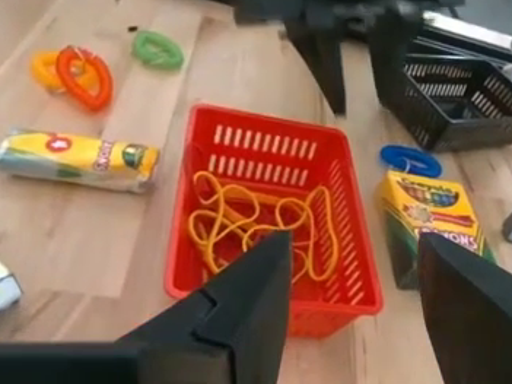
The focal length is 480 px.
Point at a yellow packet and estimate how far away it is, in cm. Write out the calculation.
Location: (92, 162)
Edges: (72, 181), (78, 136)
Size in the image = sqrt((78 - 72)**2 + (181 - 136)**2) = 45 px
Actual size ~ 3.0 cm
Distance = focal length * actual size / size in the image = 480 * 3.0 / 45 = 32.0 cm
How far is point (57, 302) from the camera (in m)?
0.258
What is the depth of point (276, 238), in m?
0.099
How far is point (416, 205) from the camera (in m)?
0.374
